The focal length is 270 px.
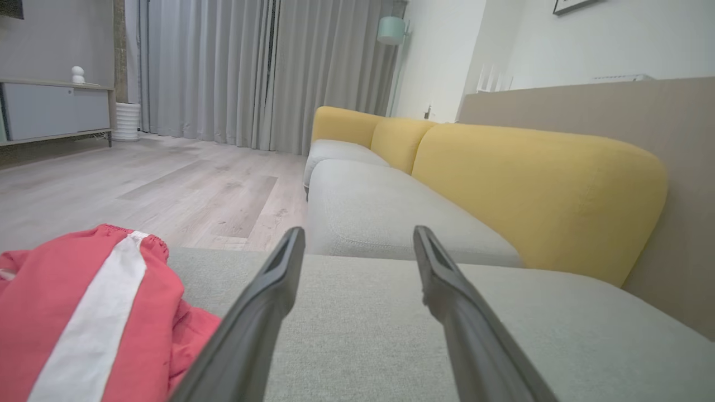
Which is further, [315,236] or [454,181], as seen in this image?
[454,181]

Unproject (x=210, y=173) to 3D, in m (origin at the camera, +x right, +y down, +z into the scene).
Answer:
(-1.117, -0.303, 2.068)

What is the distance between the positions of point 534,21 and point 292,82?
2.587 meters

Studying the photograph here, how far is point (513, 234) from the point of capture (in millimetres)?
829

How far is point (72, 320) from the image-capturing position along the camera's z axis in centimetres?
17.8

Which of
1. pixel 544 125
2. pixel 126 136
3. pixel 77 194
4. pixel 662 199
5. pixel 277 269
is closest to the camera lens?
pixel 277 269

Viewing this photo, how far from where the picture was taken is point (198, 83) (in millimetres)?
3148

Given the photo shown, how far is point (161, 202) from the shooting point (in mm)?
1407

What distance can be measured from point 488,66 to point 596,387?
199.3 centimetres

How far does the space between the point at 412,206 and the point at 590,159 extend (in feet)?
1.525

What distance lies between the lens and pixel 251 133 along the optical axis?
3418mm

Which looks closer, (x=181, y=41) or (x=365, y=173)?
(x=365, y=173)

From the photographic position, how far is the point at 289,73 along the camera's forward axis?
3.289 meters

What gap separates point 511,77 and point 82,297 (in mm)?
2199

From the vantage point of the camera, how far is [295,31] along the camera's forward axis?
3.154 m

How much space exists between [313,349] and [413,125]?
5.844 feet

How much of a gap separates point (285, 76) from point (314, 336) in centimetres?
360.9

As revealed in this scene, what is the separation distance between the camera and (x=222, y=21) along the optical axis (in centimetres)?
298.7

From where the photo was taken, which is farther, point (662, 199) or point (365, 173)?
point (365, 173)

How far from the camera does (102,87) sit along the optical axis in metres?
2.033

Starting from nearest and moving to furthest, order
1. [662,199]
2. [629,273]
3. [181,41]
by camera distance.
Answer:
[662,199] → [629,273] → [181,41]

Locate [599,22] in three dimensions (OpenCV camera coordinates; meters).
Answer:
(1.138, -0.901, 1.206)

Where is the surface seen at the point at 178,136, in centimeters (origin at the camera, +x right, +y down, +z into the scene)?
(-218.2, -94.3, 327.9)
